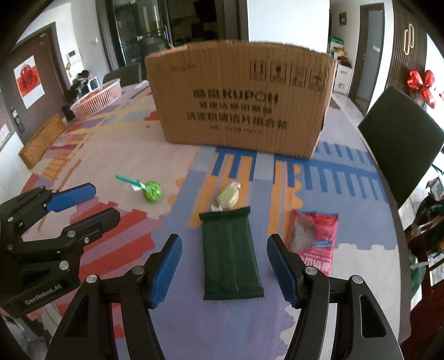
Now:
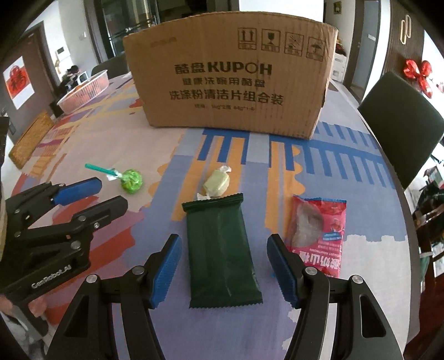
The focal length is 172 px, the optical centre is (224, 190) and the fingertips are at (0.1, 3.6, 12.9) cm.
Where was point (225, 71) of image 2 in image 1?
[237, 98]
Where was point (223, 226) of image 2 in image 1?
[233, 234]
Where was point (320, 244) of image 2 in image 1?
[313, 250]
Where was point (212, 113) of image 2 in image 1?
[225, 133]
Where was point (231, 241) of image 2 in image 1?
[239, 246]
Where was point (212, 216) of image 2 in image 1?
[224, 225]
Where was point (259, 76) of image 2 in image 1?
[267, 104]
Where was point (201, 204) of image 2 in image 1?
[215, 214]
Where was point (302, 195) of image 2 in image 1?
[300, 209]
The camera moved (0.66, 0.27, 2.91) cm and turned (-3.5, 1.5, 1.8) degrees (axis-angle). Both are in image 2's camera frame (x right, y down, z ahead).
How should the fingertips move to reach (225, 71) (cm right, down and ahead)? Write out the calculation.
In image 1: (237, 98)
Lens distortion: too large to triangulate
Estimated depth: about 14.3 cm
Right of the camera: about 0.1 cm
Down from the camera: about -12.1 cm
From the fingertips = (right, down, depth) - fingertips = (0.1, -12.1, 14.3) - (0.1, 3.6, 12.9) = (0.0, -15.7, 1.4) cm
Between the fingers? no
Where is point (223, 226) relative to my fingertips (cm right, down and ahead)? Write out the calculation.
In image 1: (233, 234)
Lens distortion: small
Without the rotation = (233, 234) rotated by (3.5, -1.5, -1.8) degrees = (230, 223)
Shift in x = 230 - 223 = 7 px, too small to triangulate
Estimated depth: about 13.2 cm
Right of the camera = (x - centre x) * depth / focal length = (223 - 224) * 13.2 / 172 = -0.1 cm
Down from the camera = (y - centre y) * depth / focal length = (226 - 190) * 13.2 / 172 = 2.8 cm
From the fingertips = (right, down, depth) - fingertips = (-0.1, 2.8, 13.2) - (0.1, 3.6, 12.9) = (-0.2, -0.8, 0.3) cm
Between the fingers? yes
